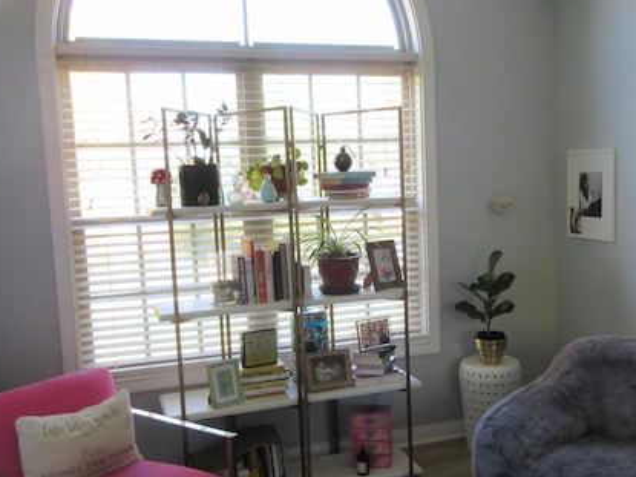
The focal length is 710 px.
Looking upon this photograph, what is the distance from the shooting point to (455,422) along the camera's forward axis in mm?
4046

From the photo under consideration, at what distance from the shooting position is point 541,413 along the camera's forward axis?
115 inches

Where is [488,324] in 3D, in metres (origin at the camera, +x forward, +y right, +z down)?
(3.88, 0.95, 0.48)

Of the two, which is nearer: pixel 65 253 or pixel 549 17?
pixel 65 253

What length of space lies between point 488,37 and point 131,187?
6.90ft

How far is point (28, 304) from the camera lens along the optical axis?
3377mm

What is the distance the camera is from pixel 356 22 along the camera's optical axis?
151 inches

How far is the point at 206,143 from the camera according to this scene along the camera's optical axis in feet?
10.7

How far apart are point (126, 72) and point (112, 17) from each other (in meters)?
0.28

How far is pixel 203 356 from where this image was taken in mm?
3690

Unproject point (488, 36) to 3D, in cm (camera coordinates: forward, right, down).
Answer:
(394, 96, -114)

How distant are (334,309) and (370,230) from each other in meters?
0.47

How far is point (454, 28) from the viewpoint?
12.7 ft

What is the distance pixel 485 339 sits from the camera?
3805 mm

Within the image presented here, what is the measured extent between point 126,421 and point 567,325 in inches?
102

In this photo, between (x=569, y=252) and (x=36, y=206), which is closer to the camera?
(x=36, y=206)

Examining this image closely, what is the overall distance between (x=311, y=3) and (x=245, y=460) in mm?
2356

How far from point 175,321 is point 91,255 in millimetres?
635

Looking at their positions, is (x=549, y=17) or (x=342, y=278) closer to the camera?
(x=342, y=278)

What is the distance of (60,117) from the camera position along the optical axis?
3400 mm

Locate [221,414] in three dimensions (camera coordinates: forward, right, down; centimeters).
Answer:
(322, -43, 80)
